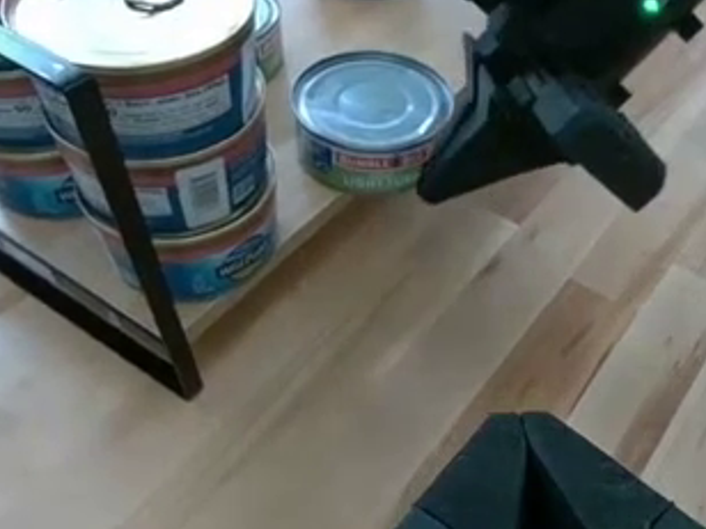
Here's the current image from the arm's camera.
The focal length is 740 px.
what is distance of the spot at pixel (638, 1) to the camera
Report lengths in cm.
29.8 centimeters

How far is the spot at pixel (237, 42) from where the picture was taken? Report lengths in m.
0.280 meters

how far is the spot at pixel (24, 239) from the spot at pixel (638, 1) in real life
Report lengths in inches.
11.8 inches

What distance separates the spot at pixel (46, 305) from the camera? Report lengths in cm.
41.4 centimeters

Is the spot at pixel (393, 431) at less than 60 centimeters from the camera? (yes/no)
yes

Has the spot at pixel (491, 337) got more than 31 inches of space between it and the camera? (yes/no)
no

